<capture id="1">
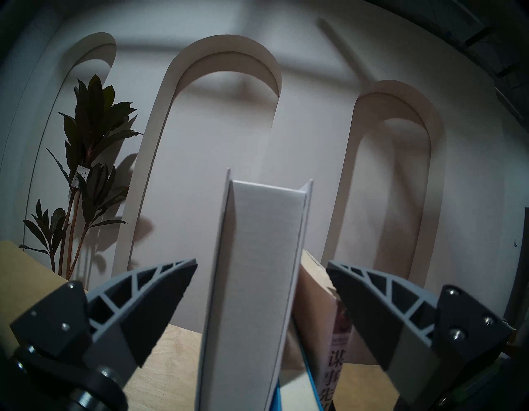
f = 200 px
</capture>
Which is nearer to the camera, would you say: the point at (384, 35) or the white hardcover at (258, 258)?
the white hardcover at (258, 258)
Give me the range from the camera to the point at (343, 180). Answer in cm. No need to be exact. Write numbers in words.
one hundred forty-three centimetres
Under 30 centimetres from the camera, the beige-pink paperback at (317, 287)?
yes
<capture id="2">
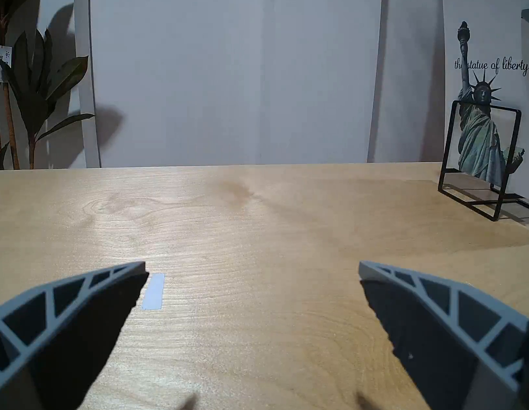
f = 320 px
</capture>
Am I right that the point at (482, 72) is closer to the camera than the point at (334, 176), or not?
yes
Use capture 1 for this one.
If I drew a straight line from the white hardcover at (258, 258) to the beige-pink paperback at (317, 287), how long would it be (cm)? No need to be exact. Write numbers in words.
six centimetres
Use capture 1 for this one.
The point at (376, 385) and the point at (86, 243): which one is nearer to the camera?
the point at (376, 385)
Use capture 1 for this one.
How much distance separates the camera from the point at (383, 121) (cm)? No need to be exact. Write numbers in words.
one hundred forty-five centimetres
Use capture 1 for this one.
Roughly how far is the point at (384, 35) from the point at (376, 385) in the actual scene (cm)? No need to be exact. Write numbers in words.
two hundred ten centimetres
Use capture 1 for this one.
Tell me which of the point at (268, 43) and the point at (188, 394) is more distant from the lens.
the point at (268, 43)
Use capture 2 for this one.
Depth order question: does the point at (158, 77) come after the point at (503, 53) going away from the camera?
yes
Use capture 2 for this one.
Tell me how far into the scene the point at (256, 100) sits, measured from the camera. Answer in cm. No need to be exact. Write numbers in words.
one hundred fifty centimetres
